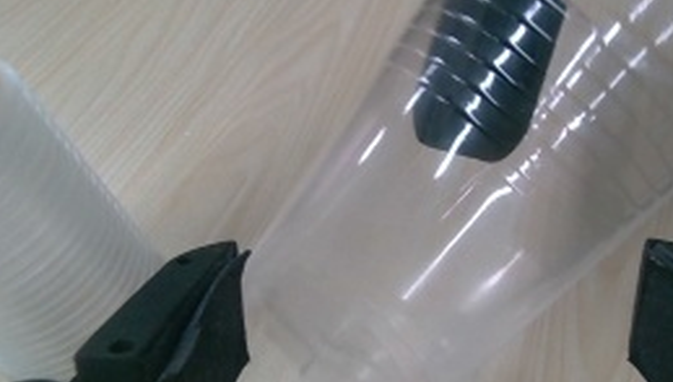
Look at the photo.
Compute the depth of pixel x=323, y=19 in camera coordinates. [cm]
Around 35.0 centimetres
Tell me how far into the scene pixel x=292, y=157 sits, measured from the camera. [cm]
Around 27.0 centimetres
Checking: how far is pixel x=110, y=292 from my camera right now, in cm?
Around 20.1 centimetres
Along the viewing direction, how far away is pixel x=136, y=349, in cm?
Around 6.7 centimetres
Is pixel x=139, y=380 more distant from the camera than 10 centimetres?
No
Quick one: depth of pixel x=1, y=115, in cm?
Around 16.4 centimetres
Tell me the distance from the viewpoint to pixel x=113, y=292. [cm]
Around 20.3 centimetres
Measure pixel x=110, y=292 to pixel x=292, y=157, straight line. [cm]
Around 10.4 centimetres
